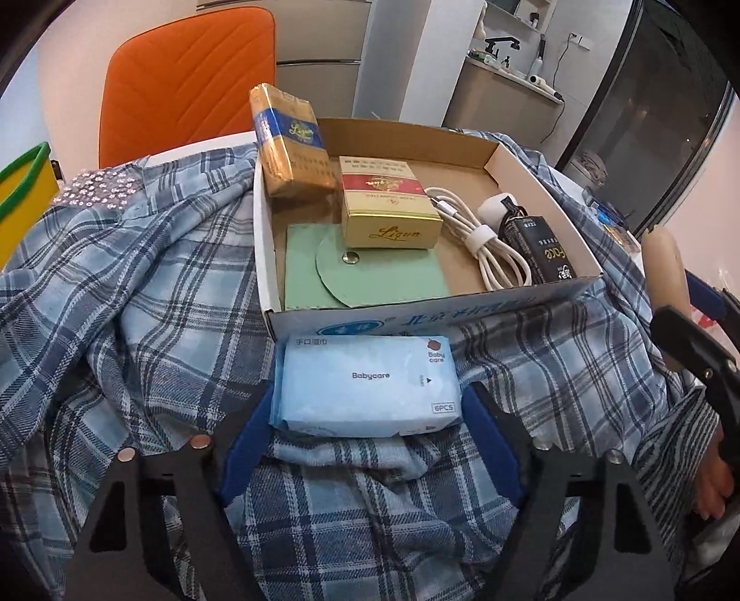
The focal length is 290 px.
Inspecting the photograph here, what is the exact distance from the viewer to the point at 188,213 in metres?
0.169

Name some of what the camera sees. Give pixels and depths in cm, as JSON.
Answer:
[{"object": "pale blue wipes pack", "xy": [367, 386], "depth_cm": 10.6}, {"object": "gold cigarette box", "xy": [388, 205], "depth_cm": 15.5}, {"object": "cardboard box", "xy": [532, 300], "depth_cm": 15.5}, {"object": "upright blue-and-gold pack", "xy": [289, 138], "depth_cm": 14.7}, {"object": "plaid shirt", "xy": [138, 277], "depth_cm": 12.7}]

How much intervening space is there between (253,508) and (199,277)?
0.132 metres

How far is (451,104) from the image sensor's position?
3.520 feet

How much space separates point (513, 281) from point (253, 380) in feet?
0.580

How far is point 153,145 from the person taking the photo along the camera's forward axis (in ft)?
1.112

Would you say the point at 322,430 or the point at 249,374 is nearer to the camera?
the point at 322,430

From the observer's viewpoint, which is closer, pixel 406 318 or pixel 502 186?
pixel 406 318

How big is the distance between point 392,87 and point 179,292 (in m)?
1.247

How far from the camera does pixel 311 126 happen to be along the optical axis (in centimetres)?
16.9

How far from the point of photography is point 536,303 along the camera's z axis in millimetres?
161

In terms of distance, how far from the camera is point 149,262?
135 mm

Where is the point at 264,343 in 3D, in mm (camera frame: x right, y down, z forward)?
(-54, 18, 138)

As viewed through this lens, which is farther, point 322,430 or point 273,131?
point 273,131

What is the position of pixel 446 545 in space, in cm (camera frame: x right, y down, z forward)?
(3.2, 9.8, 8.4)

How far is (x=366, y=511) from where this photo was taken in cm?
10.3

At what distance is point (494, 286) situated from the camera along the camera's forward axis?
0.180 metres

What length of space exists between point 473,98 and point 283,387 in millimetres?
1420
